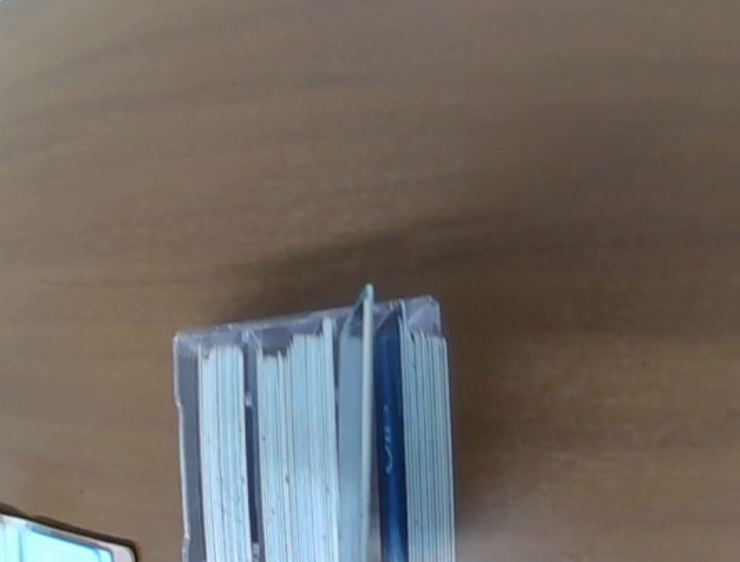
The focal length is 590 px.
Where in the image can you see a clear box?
(189, 465)

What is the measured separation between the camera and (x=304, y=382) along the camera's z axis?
174 millimetres

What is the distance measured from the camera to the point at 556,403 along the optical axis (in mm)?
211

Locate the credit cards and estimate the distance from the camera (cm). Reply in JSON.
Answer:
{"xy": [297, 465], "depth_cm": 16.9}

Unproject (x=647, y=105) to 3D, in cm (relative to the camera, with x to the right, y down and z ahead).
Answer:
(12.0, -7.8, 22.5)

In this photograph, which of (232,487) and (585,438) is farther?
(585,438)

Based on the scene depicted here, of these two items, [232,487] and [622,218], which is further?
[622,218]

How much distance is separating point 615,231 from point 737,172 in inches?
2.59

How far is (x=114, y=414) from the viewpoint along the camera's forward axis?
259 mm

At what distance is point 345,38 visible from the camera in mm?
270

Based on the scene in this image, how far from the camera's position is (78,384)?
10.57 inches

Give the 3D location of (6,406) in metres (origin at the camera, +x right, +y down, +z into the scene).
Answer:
(-0.210, 0.069, 0.281)

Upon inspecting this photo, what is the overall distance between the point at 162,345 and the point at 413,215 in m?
0.128

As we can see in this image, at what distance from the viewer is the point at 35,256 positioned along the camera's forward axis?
29.4 cm

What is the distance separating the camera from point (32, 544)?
0.825ft

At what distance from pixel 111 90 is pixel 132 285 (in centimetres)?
12.5

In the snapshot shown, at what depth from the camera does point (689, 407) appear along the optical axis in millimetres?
196

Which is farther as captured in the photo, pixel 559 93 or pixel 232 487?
pixel 559 93

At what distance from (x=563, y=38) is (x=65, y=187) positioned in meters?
0.274
